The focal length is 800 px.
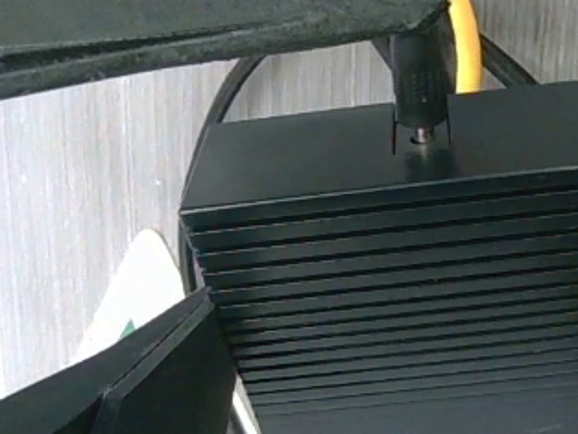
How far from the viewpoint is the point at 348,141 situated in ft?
0.427

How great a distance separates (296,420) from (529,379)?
0.043 metres

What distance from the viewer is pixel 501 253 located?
0.394 feet

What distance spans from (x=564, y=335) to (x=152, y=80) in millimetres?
279

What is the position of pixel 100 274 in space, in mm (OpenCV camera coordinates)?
(-98, 31, 452)

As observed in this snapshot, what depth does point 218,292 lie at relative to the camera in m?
0.134

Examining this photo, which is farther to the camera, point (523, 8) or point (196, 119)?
point (196, 119)

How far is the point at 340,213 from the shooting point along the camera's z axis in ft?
0.399

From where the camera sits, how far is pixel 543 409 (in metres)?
0.136

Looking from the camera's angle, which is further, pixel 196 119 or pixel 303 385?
pixel 196 119

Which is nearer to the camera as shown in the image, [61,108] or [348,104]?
[348,104]

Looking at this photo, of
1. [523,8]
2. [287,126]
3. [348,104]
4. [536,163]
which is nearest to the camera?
[536,163]

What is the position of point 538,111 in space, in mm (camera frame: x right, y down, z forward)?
(40, -17, 124)

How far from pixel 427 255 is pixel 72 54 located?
2.26 inches

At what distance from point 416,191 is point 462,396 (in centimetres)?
4.3

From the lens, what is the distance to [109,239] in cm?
43.4

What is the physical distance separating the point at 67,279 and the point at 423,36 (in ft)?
1.329

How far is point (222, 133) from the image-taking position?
0.463ft

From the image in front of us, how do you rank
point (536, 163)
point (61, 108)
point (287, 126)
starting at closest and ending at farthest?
point (536, 163) → point (287, 126) → point (61, 108)

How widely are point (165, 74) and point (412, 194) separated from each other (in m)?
0.261

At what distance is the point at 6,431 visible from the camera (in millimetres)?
86

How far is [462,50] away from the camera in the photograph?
0.628 feet

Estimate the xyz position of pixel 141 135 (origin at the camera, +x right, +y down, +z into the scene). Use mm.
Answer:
(-66, -38, 389)
